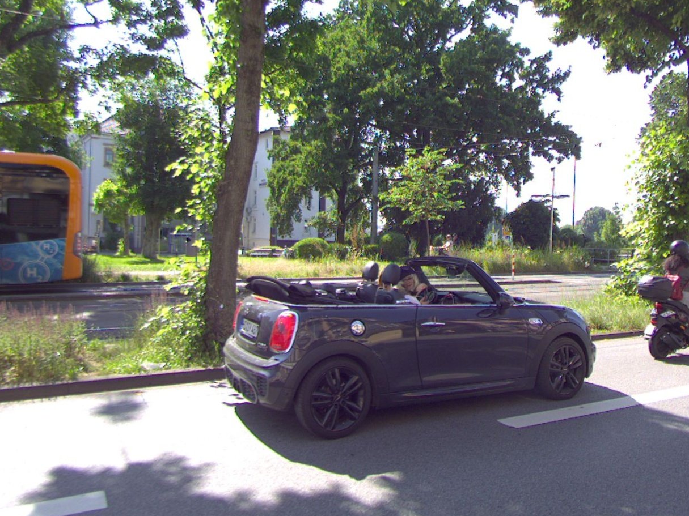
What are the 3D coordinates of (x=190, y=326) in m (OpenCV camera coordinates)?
(-1.87, 0.80, 6.97)

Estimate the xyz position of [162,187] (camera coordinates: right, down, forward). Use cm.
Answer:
(-1290, -483, 4062)

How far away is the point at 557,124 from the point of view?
123 ft

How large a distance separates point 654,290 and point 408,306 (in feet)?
14.7

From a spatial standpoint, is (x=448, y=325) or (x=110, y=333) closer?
(x=448, y=325)

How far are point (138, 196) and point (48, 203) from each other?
27998 mm

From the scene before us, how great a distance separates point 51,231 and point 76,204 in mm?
852

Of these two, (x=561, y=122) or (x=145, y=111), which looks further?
(x=145, y=111)

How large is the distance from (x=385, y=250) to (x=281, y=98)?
2304 centimetres

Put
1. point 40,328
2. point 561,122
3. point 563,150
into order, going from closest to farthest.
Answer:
point 40,328
point 561,122
point 563,150

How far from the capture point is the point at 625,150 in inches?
480

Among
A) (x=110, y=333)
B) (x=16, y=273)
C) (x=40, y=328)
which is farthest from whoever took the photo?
(x=16, y=273)

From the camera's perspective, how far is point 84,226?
14.2 meters

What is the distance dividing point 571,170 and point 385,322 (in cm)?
5609

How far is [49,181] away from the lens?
45.5 ft

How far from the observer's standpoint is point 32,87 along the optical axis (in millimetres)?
20570

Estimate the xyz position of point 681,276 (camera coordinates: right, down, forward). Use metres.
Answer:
(4.72, 0.26, 7.55)

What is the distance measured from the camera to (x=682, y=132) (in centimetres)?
1175

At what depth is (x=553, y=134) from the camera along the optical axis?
42012 mm

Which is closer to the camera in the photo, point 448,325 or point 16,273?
point 448,325

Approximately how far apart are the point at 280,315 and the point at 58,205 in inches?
463

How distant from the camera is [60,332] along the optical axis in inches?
256

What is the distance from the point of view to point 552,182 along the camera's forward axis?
1070 inches
